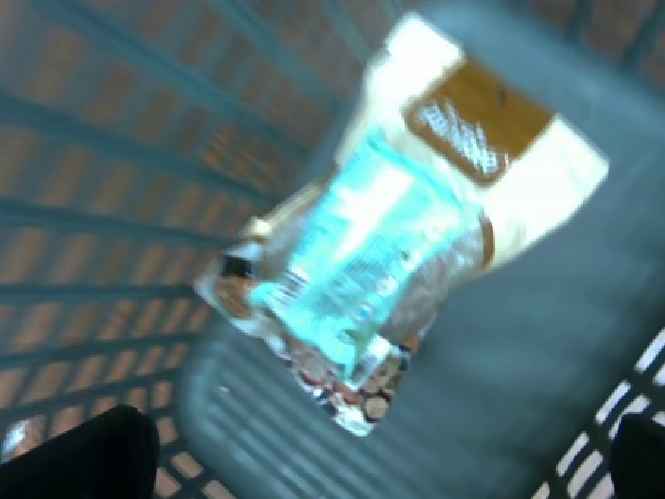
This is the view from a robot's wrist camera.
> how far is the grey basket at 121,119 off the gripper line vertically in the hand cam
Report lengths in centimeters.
4.2 cm up.
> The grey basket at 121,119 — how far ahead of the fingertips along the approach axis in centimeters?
~11.8 cm.
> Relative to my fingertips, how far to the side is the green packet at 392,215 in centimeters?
0.8 cm to the right.
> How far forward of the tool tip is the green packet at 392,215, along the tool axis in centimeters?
~17.2 cm.
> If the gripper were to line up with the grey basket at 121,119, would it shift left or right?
Left.
